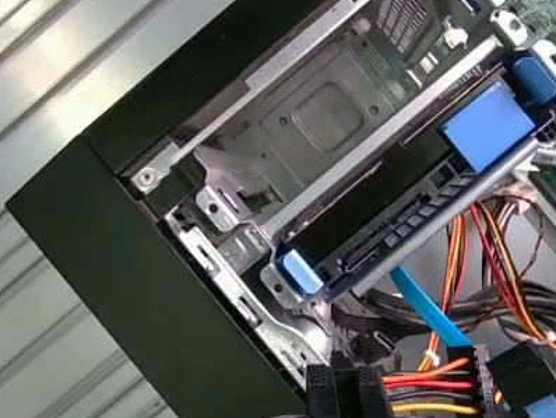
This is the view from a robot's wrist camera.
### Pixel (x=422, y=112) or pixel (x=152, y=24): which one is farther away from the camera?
pixel (x=152, y=24)

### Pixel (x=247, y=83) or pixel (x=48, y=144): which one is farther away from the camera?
pixel (x=48, y=144)

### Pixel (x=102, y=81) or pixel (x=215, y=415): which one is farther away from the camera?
pixel (x=102, y=81)

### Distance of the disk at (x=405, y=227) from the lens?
20.0 cm

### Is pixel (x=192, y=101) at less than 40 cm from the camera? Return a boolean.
true

